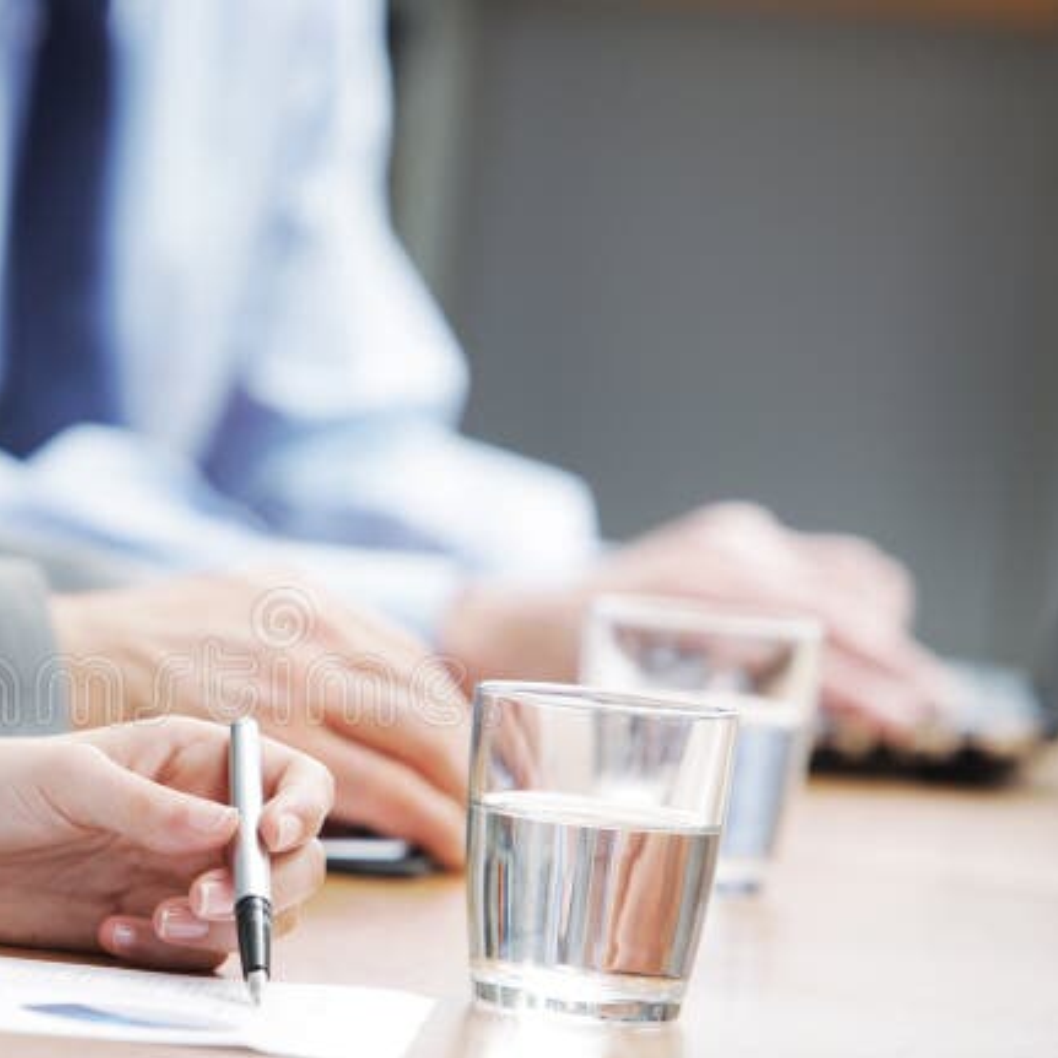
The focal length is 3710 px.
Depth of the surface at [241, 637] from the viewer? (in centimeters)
175.8 centimeters

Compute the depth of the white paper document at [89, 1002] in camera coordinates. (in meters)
1.312 meters

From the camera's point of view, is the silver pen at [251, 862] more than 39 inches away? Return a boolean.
True

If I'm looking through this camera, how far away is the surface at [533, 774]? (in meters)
1.411 meters

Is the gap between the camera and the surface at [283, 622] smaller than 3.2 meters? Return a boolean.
True

